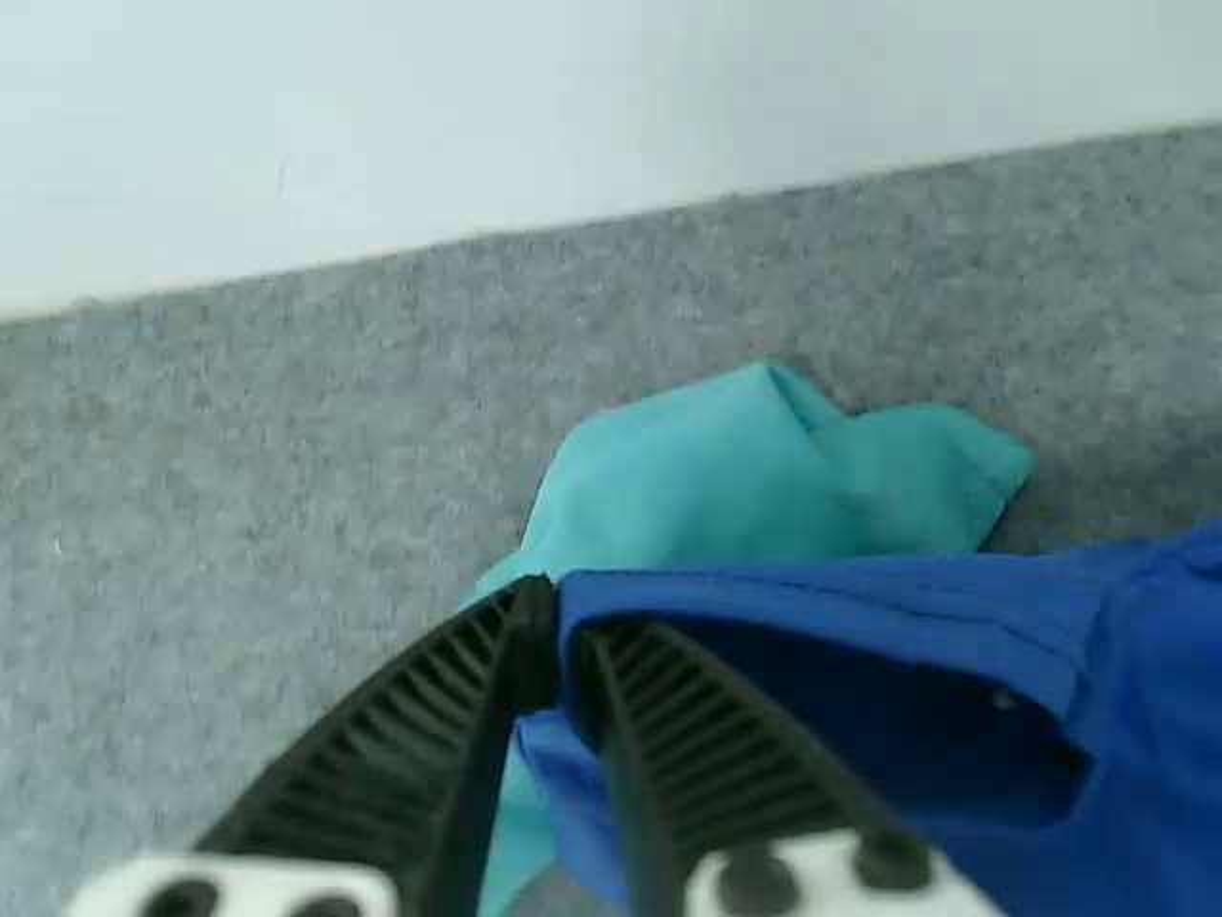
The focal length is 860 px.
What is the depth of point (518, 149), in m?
0.33
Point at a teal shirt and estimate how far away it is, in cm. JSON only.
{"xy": [762, 478], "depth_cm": 25.2}
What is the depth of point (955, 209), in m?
0.34
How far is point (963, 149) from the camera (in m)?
0.35
